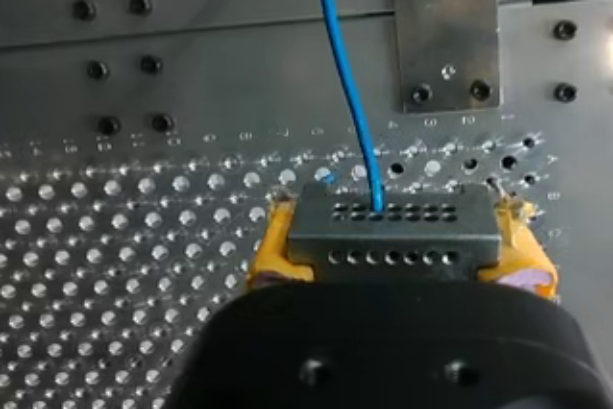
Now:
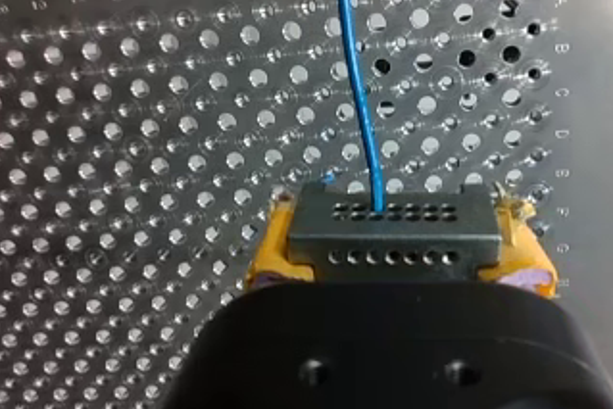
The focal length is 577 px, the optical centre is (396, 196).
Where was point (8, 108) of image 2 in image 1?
[67, 229]
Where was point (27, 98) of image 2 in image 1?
[86, 223]
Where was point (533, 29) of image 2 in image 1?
[529, 180]
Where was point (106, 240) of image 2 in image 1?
[145, 347]
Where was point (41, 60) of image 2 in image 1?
[101, 191]
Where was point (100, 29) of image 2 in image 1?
[156, 168]
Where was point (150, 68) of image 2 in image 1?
[198, 201]
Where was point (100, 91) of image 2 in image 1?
[152, 218]
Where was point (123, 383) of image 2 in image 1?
out of view
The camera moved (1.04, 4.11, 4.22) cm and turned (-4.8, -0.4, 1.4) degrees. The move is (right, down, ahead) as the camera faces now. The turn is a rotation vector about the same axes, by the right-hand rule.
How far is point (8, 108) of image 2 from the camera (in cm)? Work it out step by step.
Match in image 1: (67, 229)
Lens distortion: small
Corrected for the turn = (67, 229) rotated by (4.8, 0.4, -1.4) degrees = (73, 189)
Parallax in y = 189 − 108 = 81 px
Pixels from centre = 189 − 196 = -7 px
Depth = (focal length × move down − pixels from centre × move ahead) / parallax = (577 × 4.11 − (-7) × 4.22) / 81 = (2371.47 − (-29.54)) / 81 = 2401.01 / 81 = 29.6 cm
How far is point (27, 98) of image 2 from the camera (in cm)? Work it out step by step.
Match in image 1: (86, 223)
Lens distortion: small
Corrected for the turn = (86, 223) rotated by (4.8, 0.4, -1.4) degrees = (92, 182)
Parallax in y = 182 − 98 = 84 px
Pixels from centre = 182 − 196 = -14 px
Depth = (focal length × move down − pixels from centre × move ahead) / parallax = (577 × 4.11 − (-14) × 4.22) / 84 = (2371.47 − (-59.08)) / 84 = 2430.55 / 84 = 28.9 cm
